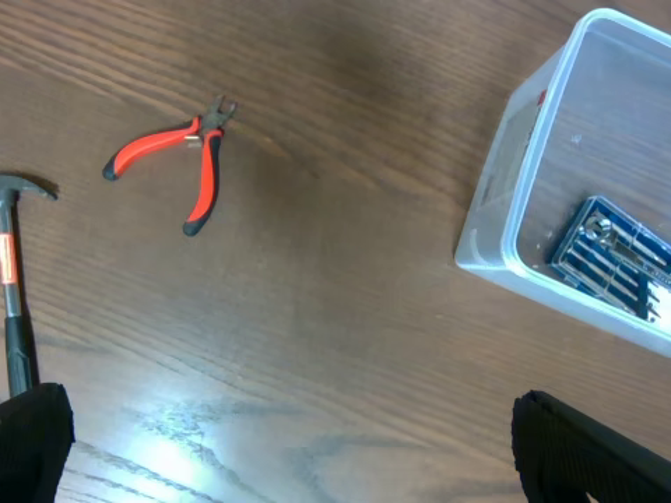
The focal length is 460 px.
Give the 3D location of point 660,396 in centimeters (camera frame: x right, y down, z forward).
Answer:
(26.6, 11.9, 39.6)

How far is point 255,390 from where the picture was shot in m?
0.334

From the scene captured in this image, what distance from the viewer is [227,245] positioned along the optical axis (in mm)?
340

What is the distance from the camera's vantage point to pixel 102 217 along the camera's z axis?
1.064 feet

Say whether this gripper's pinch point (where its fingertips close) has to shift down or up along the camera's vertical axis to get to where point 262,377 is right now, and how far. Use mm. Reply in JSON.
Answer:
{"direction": "down", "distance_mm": 61}

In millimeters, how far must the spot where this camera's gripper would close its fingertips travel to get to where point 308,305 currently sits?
253

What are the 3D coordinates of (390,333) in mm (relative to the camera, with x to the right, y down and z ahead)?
(42, 63, 358)

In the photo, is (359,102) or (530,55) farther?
(530,55)

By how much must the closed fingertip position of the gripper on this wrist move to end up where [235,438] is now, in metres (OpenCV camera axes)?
(-0.064, 0.104, 0.233)

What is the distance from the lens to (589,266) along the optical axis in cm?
37.9

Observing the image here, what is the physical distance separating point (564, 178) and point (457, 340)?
164mm

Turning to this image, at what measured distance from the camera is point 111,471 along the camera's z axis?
1.013 ft

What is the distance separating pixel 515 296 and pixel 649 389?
0.137 meters

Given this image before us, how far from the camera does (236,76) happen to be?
1.165 ft

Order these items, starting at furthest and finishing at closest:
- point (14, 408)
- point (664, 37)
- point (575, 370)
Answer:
point (575, 370)
point (664, 37)
point (14, 408)

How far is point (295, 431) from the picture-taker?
337 mm

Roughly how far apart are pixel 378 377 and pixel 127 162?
0.822 ft

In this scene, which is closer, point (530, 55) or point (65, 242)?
point (65, 242)

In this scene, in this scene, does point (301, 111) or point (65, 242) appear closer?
point (65, 242)

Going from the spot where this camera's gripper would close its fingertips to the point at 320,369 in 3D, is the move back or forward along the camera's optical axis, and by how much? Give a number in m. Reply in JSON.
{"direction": "forward", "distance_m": 0.250}

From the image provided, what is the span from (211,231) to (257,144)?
7.7cm

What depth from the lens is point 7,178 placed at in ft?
1.001

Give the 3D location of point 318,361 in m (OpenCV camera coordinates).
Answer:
(-0.014, 0.083, 0.345)

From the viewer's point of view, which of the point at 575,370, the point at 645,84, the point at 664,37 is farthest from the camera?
the point at 575,370

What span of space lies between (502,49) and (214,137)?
0.257m

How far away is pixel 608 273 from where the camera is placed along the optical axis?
0.381 metres

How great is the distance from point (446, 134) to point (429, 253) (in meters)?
0.100
